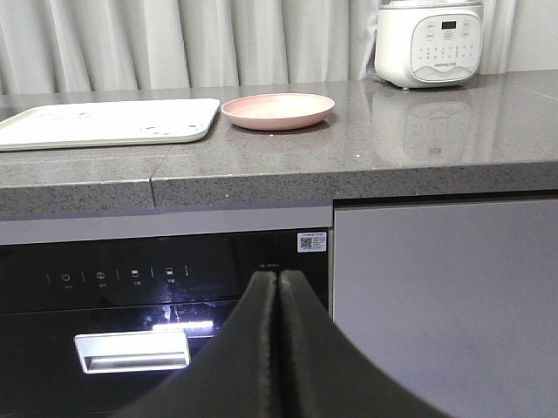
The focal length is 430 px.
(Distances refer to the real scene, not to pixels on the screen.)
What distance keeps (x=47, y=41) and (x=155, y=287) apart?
2.680 feet

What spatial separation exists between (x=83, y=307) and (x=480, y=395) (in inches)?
25.29

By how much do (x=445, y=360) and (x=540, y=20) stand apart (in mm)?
883

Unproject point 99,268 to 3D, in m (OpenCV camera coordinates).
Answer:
(-0.247, 0.100, 0.604)

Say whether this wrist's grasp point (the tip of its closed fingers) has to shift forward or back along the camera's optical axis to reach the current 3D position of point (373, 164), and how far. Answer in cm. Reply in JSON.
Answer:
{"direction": "forward", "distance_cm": 43.0}

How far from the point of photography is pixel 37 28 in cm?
107.8

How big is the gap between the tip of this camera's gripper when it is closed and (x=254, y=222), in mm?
461

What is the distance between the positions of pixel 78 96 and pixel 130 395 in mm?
714

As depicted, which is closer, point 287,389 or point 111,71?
point 287,389

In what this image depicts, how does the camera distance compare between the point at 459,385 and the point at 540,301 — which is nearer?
the point at 540,301

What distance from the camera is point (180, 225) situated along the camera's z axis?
578 millimetres

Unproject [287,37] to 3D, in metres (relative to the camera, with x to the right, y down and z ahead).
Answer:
(0.022, -0.404, 1.096)

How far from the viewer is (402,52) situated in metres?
0.92

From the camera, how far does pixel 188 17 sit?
1.07 meters

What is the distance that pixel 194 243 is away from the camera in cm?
59.2

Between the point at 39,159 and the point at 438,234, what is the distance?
56.8cm

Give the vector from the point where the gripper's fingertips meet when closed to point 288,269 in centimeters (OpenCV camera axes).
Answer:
(1.4, 7.4, 49.4)

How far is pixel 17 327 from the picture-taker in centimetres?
64.3

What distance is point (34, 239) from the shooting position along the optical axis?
579mm

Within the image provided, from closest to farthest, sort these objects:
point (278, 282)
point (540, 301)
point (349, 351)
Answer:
point (349, 351) → point (278, 282) → point (540, 301)

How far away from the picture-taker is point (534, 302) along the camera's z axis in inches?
25.11

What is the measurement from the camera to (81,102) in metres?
0.99

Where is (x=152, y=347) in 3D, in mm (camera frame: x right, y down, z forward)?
(-192, 230, 665)

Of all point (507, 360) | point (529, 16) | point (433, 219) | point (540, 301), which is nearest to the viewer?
point (433, 219)

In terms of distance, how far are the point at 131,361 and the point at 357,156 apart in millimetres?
466

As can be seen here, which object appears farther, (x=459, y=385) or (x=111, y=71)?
(x=111, y=71)

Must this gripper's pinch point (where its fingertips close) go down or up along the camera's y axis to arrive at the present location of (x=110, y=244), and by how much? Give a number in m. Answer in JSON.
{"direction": "down", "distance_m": 0.034}
